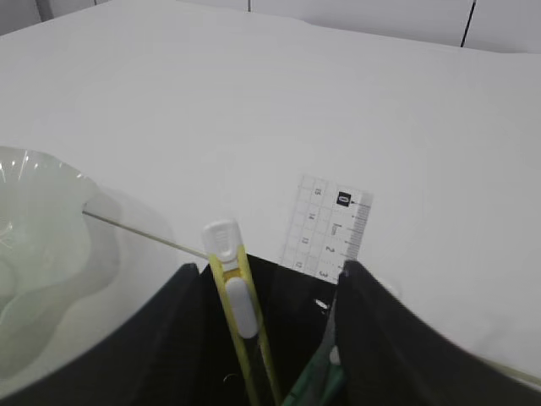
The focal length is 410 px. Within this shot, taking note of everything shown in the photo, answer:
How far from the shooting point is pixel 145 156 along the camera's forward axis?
415mm

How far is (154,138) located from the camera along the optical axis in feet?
1.45

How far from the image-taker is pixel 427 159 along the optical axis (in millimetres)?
412

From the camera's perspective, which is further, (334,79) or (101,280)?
(334,79)

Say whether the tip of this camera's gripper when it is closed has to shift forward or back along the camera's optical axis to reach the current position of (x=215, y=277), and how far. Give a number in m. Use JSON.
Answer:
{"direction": "forward", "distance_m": 0.042}

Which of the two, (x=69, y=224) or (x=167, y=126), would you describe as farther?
(x=167, y=126)

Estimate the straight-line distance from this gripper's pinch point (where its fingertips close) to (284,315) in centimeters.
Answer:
5.6

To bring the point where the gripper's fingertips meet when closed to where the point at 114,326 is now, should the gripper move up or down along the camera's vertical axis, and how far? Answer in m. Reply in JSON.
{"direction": "down", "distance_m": 0.063}

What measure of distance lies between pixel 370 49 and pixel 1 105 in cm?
51.6

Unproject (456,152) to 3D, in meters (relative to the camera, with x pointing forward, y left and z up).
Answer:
(0.422, -0.187, 0.034)

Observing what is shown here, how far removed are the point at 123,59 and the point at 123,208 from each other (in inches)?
13.81

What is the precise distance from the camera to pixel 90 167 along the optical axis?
0.40 m

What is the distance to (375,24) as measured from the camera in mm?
729

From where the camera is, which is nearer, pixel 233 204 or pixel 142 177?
pixel 233 204

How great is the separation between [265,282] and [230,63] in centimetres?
49.4

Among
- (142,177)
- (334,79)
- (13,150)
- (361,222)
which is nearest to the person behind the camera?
(361,222)

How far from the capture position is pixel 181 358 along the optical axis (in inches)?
3.68

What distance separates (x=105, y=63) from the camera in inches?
23.92

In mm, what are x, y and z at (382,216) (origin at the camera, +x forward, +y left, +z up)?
(346, -92, -24)

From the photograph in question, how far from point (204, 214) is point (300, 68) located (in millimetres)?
330

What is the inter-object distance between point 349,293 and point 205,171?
30.8 cm

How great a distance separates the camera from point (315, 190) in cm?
16.0

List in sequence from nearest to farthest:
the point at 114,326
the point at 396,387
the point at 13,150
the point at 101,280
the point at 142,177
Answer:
the point at 396,387 < the point at 114,326 < the point at 101,280 < the point at 13,150 < the point at 142,177

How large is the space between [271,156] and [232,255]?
259 mm

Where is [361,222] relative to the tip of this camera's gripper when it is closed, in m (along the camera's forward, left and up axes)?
(0.029, -0.034, 0.012)

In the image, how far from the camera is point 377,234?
0.33 meters

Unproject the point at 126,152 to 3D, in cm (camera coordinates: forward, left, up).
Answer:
(42.1, 14.7, 3.4)
